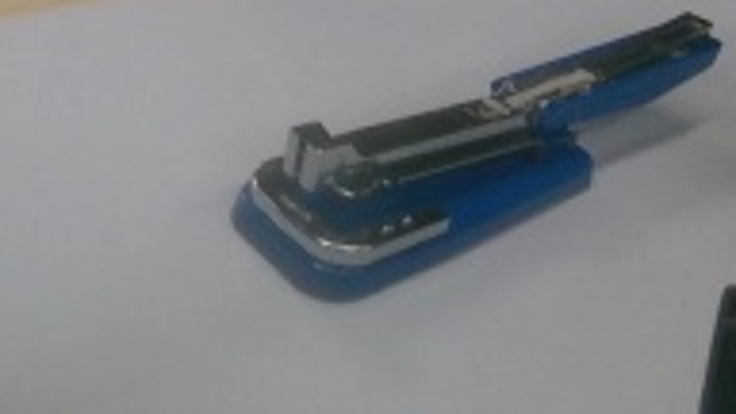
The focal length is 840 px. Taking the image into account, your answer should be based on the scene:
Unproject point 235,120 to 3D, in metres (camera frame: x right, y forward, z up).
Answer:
(-0.052, 0.323, 0.033)

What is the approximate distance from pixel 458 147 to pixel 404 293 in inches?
2.18

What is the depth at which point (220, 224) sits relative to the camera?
268 mm

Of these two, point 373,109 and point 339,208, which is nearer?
point 339,208

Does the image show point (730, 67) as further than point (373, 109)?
Yes

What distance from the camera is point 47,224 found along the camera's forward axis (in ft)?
0.83

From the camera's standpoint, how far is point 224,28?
386 mm

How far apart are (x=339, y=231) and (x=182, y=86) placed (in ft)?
0.41

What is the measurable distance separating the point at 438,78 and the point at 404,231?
0.454 feet

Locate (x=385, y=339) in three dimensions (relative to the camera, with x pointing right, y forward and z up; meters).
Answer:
(0.004, 0.240, -0.038)

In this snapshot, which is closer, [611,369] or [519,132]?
[611,369]

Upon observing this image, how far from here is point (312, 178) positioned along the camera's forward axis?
0.811ft

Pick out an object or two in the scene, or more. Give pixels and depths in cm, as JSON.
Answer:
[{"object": "blue stapler", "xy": [469, 159], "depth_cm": 28.3}]

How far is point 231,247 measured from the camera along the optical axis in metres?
0.26

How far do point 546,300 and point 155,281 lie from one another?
120mm

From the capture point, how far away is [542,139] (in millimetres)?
309

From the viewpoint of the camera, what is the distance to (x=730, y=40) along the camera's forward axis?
465mm

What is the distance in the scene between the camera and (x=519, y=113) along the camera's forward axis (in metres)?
0.30
